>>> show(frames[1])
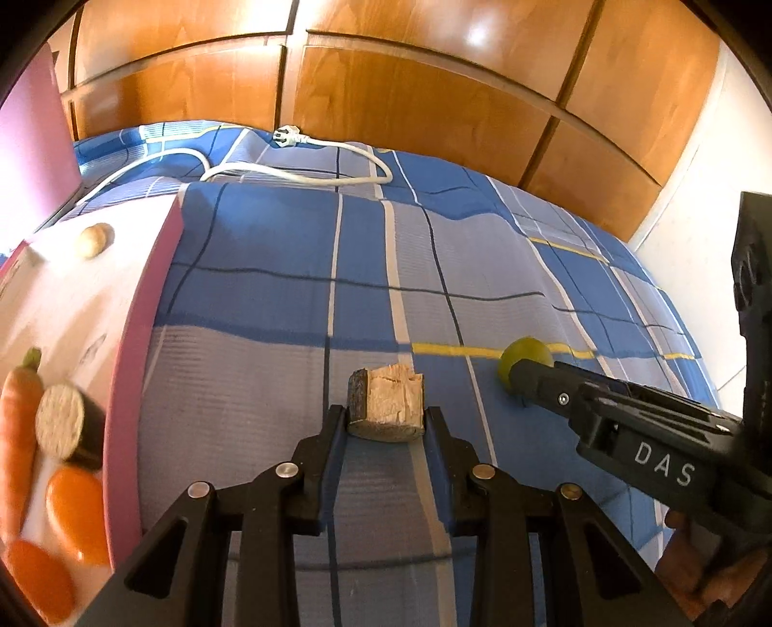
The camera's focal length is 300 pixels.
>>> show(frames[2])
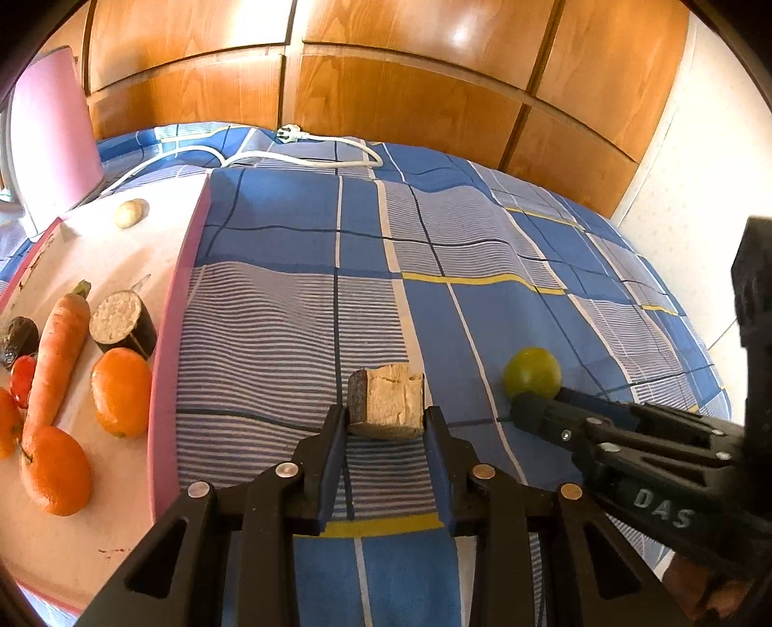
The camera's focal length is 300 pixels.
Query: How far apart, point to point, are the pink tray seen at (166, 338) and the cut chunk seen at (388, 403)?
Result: 0.102 metres
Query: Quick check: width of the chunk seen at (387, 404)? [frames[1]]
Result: 0.030 metres
